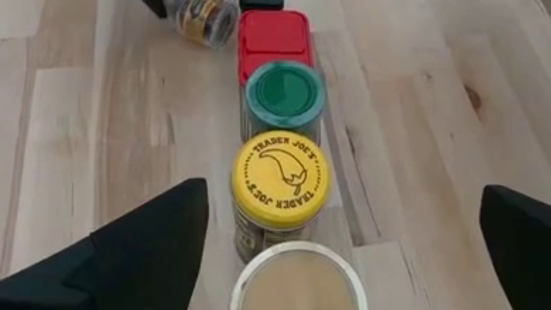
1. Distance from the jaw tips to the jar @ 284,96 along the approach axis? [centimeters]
14.2 cm
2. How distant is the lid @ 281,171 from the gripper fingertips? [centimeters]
11.4 cm
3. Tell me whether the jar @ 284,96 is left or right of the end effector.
Left
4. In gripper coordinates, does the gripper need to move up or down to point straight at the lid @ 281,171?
Down
